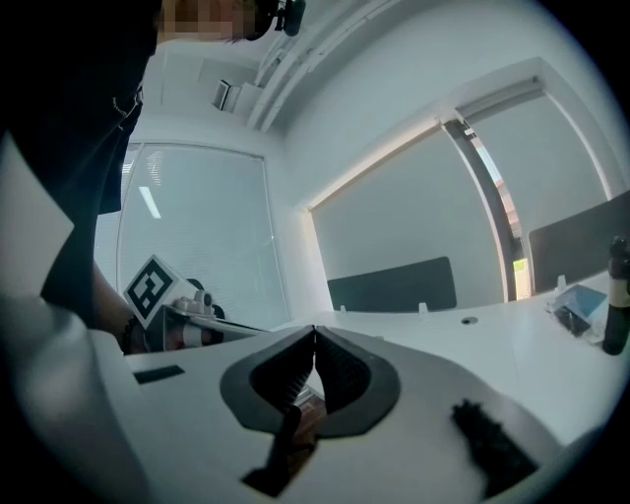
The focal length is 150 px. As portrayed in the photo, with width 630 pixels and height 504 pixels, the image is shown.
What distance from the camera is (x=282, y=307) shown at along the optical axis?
1.112 m

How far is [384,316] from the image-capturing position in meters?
0.736

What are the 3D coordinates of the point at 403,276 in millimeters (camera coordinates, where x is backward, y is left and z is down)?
(-672, -432, 128)

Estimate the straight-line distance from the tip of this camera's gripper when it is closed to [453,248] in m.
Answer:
0.893

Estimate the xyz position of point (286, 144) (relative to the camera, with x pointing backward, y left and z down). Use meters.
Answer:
(-1.516, 0.342, -1.251)

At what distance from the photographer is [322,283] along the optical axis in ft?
4.479

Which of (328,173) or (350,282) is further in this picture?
(328,173)

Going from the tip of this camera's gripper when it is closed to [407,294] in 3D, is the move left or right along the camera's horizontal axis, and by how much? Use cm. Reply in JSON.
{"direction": "right", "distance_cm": 46.3}

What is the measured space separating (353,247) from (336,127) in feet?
3.184

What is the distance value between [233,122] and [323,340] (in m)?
2.027

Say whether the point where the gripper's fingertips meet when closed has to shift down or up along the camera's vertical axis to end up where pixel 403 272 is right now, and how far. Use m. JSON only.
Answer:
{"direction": "down", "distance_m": 0.055}

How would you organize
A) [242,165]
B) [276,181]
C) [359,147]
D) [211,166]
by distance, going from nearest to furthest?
[359,147] < [211,166] < [242,165] < [276,181]

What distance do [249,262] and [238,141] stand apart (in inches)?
48.23

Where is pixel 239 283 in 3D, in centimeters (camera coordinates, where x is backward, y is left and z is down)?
(-96.9, 53.8, 23.7)

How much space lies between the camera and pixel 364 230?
102.7 centimetres

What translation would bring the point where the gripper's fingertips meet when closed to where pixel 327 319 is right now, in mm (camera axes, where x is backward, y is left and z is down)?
(-838, -83, 411)

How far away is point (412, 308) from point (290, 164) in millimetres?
1644

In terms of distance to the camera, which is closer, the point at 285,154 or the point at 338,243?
the point at 338,243

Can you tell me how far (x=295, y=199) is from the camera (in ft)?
4.609

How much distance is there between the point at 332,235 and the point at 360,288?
54.8 cm

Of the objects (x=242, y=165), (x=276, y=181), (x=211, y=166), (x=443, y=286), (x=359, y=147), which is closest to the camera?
(x=443, y=286)

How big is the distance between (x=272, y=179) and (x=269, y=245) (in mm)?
678

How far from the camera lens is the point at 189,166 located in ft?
2.885

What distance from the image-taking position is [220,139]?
1.079 m

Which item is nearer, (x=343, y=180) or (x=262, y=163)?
(x=343, y=180)

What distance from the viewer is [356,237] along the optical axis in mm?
1082

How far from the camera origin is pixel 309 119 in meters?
1.209
